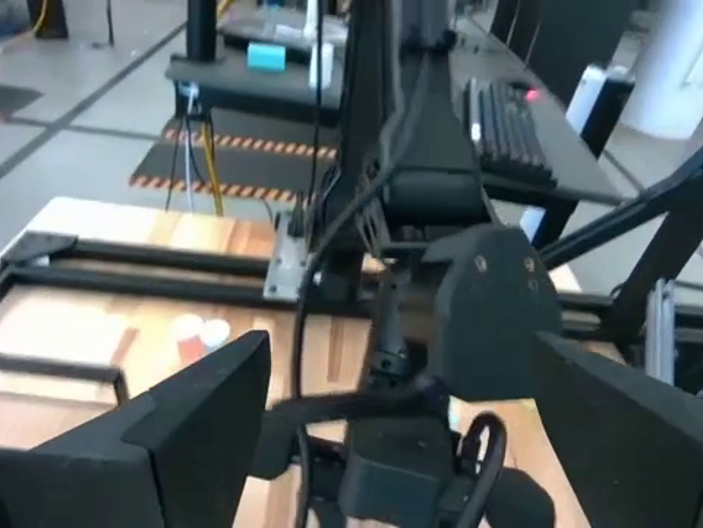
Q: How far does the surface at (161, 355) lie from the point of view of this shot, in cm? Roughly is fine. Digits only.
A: 49
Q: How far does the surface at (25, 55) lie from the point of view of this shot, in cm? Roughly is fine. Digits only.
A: 330
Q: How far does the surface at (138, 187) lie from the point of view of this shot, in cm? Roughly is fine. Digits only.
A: 224
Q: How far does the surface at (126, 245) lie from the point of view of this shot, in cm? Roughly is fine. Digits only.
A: 59
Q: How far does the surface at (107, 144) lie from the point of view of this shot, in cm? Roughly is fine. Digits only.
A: 252
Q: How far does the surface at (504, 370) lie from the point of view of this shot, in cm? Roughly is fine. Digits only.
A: 19
